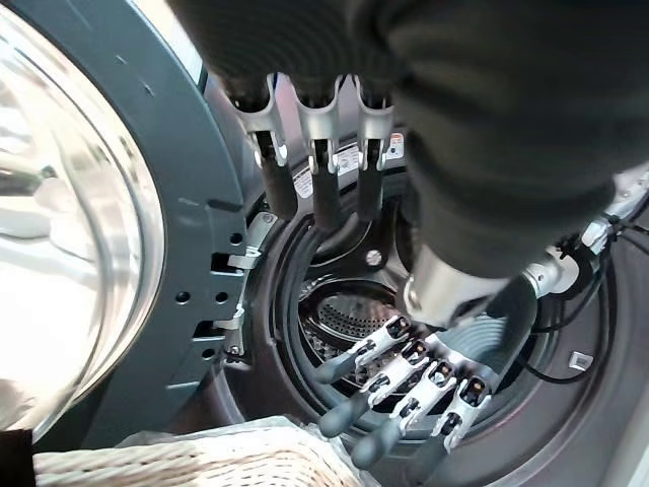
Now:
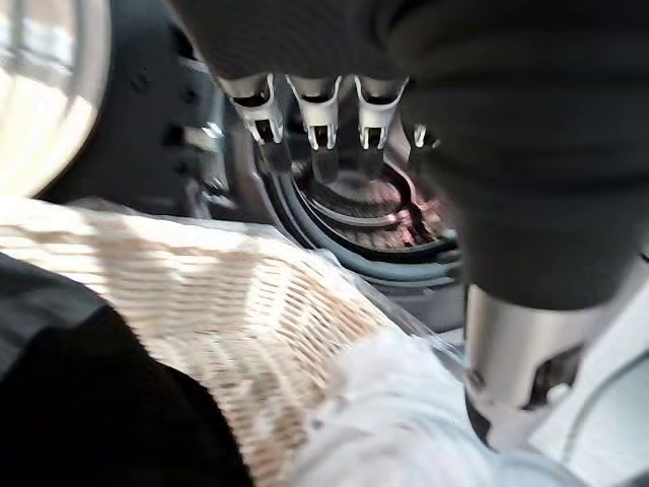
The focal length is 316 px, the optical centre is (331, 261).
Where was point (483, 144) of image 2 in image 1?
on the gripper
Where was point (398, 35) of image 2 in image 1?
on the gripper
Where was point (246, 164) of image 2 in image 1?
[262, 324]
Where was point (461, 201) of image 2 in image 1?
on the gripper
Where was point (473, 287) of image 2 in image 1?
on the gripper
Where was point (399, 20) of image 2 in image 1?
on the gripper
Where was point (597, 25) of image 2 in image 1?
on the gripper
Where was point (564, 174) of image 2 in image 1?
on the gripper
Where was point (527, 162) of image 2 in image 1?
on the gripper
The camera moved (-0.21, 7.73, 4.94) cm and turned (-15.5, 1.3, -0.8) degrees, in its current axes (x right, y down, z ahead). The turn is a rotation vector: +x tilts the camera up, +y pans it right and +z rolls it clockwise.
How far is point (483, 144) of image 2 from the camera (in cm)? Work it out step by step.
In image 1: it moves with the camera, so can't triangulate
Depth by eye ≈ 5.3 cm
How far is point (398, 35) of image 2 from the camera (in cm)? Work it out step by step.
In image 1: it moves with the camera, so can't triangulate
Depth by eye ≈ 5.3 cm
